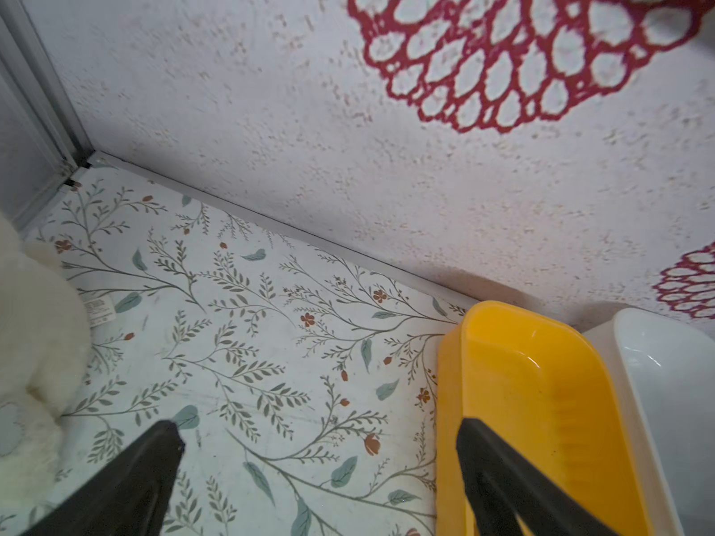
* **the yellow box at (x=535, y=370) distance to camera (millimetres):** 365
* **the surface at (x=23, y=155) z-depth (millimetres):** 292
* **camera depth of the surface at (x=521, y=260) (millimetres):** 370
